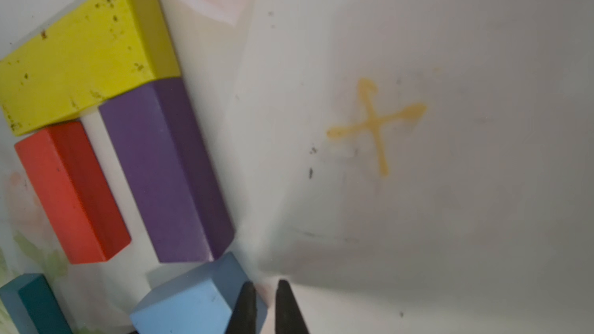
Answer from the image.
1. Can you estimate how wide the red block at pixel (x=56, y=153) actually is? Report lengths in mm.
32 mm.
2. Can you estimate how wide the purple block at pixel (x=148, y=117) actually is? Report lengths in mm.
31 mm.
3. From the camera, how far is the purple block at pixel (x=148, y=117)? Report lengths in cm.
8.8 cm.
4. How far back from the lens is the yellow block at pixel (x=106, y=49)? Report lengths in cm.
8.8 cm.
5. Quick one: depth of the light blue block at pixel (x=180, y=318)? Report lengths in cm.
11.0 cm.
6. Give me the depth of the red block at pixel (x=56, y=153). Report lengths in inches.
4.4 in.
